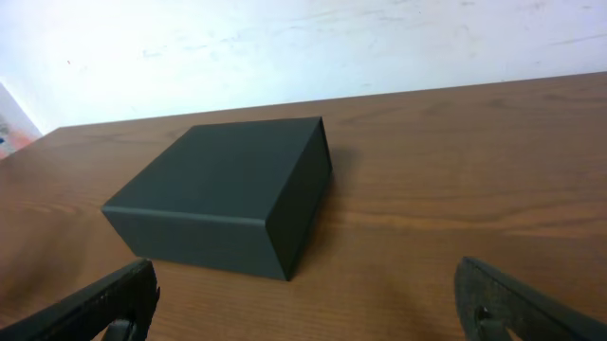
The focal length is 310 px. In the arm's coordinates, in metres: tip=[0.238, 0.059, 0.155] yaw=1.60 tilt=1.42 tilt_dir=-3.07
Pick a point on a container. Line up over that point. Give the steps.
Container: at (228, 189)
Where the gripper would land: below the image
Gap right in the image ≈ -0.095 m
Gap up in the image ≈ 0.178 m
Image right, in the arm's axes = (cos(yaw), sin(yaw)) = (cos(1.60), sin(1.60)) = (-0.029, 1.000)
Image up, in the arm's axes = (-sin(yaw), cos(yaw)) = (-1.000, -0.029)
Move = gap right × image right + gap up × image up = -0.095 × (-0.029, 1.000) + 0.178 × (-1.000, -0.029) = (-0.175, -0.100) m
Target = tip + move = (0.238, 0.059) + (-0.175, -0.100) = (0.063, -0.041) m
Length of the move = √((-0.175)² + (-0.100)²) = 0.202 m
Already lined up (within 0.02 m)? 0.202 ≥ 0.02, so no
